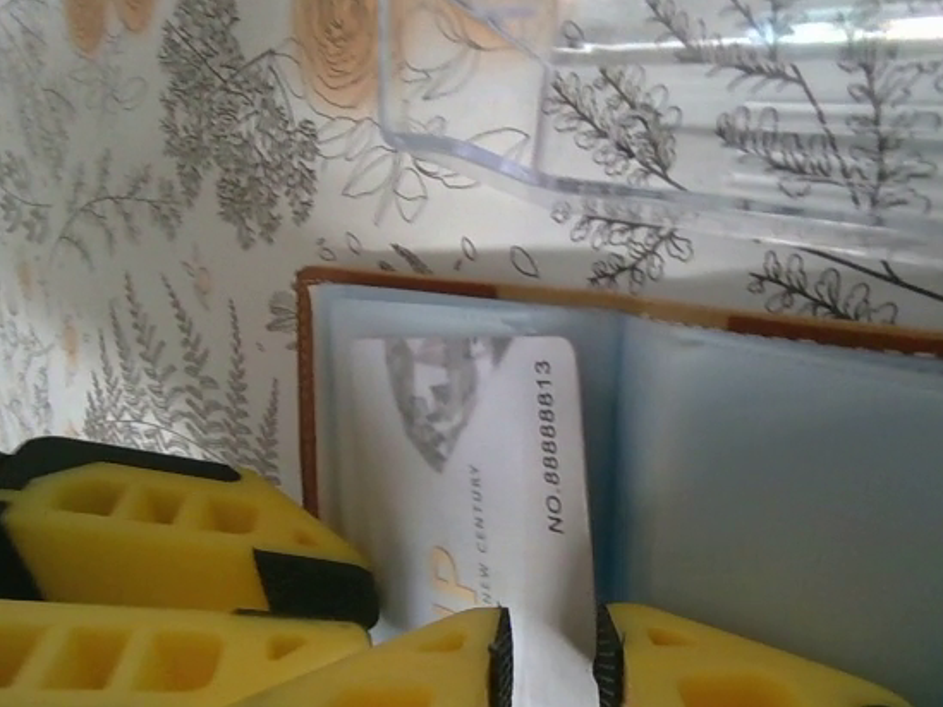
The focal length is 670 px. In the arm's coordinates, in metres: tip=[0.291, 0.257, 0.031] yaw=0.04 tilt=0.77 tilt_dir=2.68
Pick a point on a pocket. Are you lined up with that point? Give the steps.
Pocket: pixel (818, 501)
Spot straight below the gripper: (582, 620)
Offset right in the image ≈ 0.030 m
Offset up in the image ≈ 0.021 m
Image right, in the arm's axes = (cos(yaw), sin(yaw)) = (cos(0.04), sin(0.04)) = (0.999, 0.040)
Image up, in the arm's axes = (-sin(yaw), cos(yaw)) = (-0.040, 0.999)
Move = offset right × image right + offset up × image up = 0.030 × (0.999, 0.040) + 0.021 × (-0.040, 0.999) = (0.029, 0.022) m
Goal = tip + move = (0.291, 0.257) + (0.029, 0.022) = (0.320, 0.279) m
Distance to move = √(0.029² + 0.022²) = 0.036 m
Lined up (within 0.02 m)? 0.036 ≥ 0.02, so no
